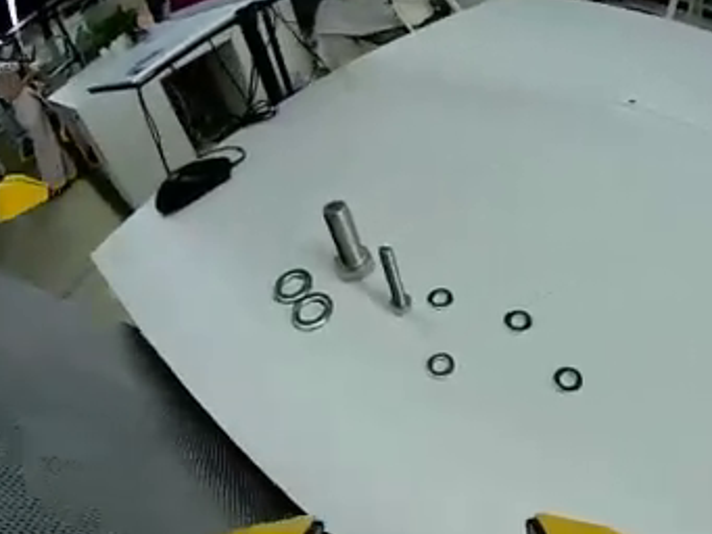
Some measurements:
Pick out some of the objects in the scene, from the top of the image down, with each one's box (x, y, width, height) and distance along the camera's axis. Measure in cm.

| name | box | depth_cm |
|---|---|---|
| black computer mouse | [155, 156, 79, 59] | 48.1 |
| metal bolt | [324, 200, 50, 82] | 34.5 |
| metal washer | [503, 309, 29, 25] | 30.7 |
| metal washer | [553, 367, 30, 25] | 27.4 |

